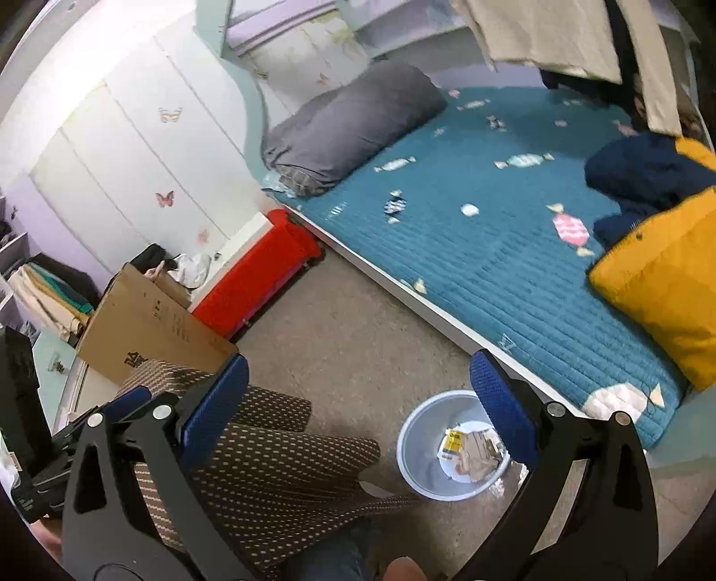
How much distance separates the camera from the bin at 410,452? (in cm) That's 53.3 centimeters.
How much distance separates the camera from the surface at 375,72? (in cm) That's 106.5 centimeters.
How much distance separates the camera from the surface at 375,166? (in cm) That's 105.5 centimeters.
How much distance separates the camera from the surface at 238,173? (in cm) That's 147.7 centimeters.
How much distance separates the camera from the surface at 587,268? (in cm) That's 35.8 centimeters.
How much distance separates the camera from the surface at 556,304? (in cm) That's 36.2 centimeters.
